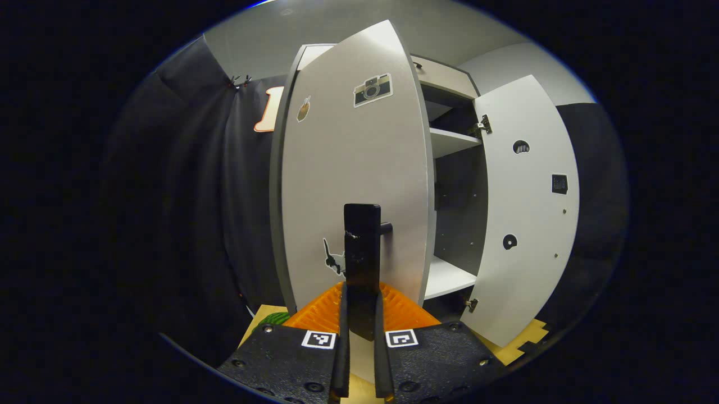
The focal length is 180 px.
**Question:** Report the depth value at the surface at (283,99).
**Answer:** about 271 mm

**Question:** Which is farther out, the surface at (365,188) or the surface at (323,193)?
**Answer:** the surface at (323,193)

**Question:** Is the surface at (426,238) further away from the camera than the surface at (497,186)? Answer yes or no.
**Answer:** no

